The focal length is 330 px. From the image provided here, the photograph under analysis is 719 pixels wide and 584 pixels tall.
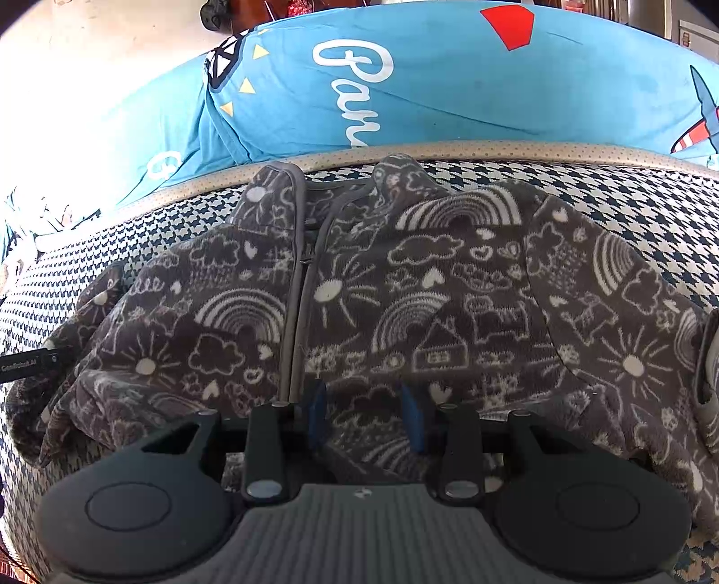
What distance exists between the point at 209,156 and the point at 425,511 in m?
0.441

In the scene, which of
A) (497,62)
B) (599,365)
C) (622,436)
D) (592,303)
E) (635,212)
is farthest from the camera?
(497,62)

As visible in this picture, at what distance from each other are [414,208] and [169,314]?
0.606ft

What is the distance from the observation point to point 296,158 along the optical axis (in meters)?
0.344

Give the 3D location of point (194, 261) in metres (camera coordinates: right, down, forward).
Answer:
(-0.124, -0.038, 0.224)

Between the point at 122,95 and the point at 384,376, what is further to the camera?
the point at 122,95

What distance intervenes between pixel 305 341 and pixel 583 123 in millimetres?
363

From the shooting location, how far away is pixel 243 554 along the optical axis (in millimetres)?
40

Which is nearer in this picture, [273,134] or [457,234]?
[457,234]

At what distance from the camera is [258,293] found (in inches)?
8.48

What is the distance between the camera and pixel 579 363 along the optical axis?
15.0 centimetres

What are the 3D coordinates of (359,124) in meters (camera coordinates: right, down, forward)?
(-0.003, -0.204, 0.325)

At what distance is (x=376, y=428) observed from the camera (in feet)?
0.534

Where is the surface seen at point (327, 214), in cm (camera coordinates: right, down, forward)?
(-2.7, -7.5, 24.7)

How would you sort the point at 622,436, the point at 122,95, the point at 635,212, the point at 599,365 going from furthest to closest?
1. the point at 122,95
2. the point at 635,212
3. the point at 599,365
4. the point at 622,436

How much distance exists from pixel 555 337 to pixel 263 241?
0.198 metres

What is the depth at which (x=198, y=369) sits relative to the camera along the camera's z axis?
20.2 cm

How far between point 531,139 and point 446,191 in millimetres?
177

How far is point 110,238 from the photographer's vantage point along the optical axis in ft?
1.267

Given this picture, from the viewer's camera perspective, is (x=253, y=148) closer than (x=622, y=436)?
No

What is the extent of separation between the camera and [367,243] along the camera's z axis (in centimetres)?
22.3

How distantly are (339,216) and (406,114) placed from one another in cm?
16.5

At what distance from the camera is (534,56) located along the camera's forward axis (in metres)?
0.238
